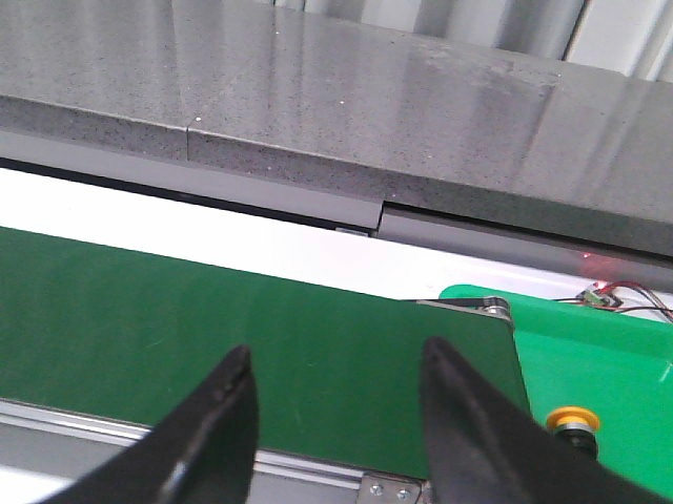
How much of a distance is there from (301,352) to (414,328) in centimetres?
9.2

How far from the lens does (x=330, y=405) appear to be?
328 mm

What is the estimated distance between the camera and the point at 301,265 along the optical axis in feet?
1.791

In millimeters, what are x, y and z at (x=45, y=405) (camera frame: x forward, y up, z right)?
(300, -95, -165)

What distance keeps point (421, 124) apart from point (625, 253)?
0.283m

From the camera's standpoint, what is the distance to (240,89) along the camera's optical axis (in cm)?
65.7

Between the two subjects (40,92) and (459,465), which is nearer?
(459,465)

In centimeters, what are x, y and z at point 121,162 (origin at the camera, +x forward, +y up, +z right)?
(57.9, 8.6, -23.5)

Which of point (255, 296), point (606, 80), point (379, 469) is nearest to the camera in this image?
point (379, 469)

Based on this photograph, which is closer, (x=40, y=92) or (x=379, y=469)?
(x=379, y=469)

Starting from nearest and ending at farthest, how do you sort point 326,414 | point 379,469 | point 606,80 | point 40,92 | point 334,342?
point 379,469 < point 326,414 < point 334,342 < point 40,92 < point 606,80

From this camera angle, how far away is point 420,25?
1.029m

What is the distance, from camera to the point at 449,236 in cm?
60.5

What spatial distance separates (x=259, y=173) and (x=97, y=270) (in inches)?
8.72

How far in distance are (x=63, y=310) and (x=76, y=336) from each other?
0.027 metres

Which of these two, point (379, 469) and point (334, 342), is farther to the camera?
point (334, 342)

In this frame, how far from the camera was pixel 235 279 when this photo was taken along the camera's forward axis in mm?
408

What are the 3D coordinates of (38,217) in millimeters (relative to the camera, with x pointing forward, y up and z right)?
(540, 23, -305)

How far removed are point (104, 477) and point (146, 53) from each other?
734 mm

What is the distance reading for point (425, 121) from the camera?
2.209 ft

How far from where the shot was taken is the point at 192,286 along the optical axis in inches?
15.60

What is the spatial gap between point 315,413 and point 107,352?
14.0 centimetres

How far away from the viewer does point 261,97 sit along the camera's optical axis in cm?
65.0
